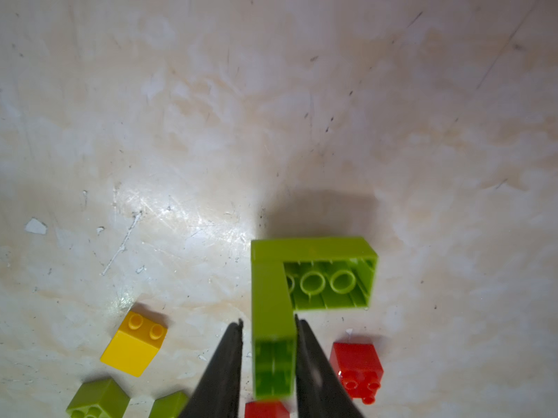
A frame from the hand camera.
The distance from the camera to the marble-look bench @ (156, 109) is 11.3 cm.
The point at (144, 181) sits 12.9 cm from the camera.
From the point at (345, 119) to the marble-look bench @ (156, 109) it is 9.5 cm.
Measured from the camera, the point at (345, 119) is 11.9 cm away.
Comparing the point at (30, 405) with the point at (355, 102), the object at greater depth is the point at (30, 405).
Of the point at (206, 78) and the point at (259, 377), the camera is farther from the point at (206, 78).
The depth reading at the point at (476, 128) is 12.4 cm.
